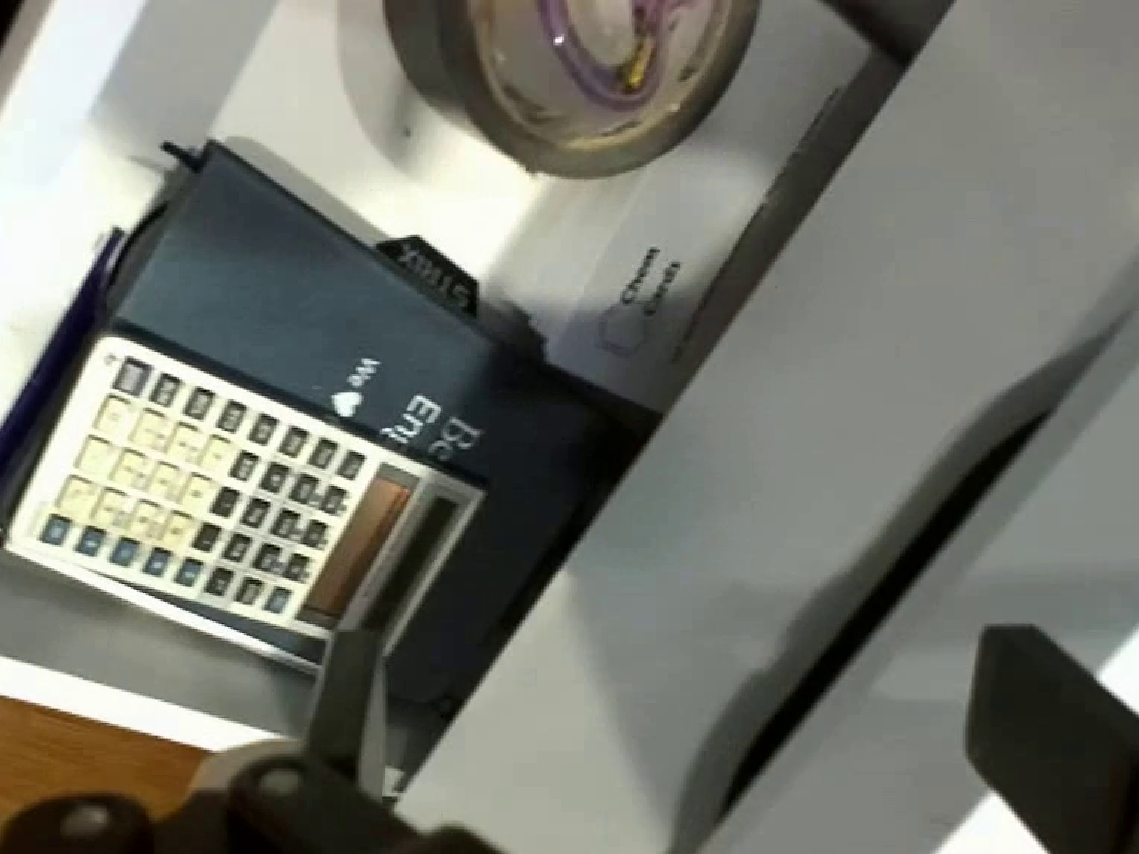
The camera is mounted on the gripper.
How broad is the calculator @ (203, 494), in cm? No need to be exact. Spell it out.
Seven centimetres.

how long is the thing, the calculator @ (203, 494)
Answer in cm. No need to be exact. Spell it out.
Thirteen centimetres.

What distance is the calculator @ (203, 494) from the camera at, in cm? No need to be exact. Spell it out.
Thirty-three centimetres.

